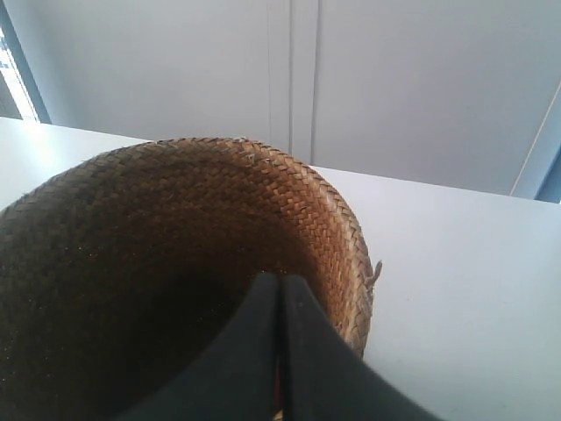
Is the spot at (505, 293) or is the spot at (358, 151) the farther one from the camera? The spot at (358, 151).
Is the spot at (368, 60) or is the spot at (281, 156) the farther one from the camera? The spot at (368, 60).
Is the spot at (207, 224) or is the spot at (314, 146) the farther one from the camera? The spot at (314, 146).
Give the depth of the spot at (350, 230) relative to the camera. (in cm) Close to 28.2 centimeters.
